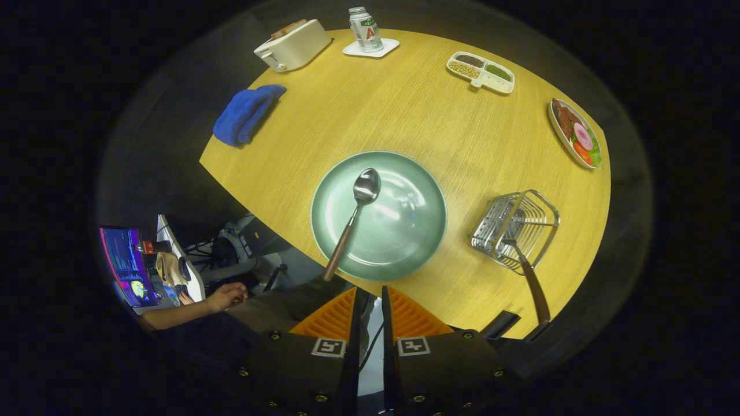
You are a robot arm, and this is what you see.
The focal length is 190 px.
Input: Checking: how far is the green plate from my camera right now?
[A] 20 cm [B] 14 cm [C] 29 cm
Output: [C] 29 cm
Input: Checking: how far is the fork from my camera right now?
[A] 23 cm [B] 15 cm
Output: [B] 15 cm
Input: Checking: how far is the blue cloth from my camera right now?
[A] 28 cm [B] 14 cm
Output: [A] 28 cm
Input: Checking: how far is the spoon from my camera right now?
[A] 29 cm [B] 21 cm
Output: [A] 29 cm
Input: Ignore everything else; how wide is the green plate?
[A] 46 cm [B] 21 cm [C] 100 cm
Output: [B] 21 cm
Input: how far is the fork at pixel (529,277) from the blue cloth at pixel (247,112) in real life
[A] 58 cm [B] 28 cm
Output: [A] 58 cm
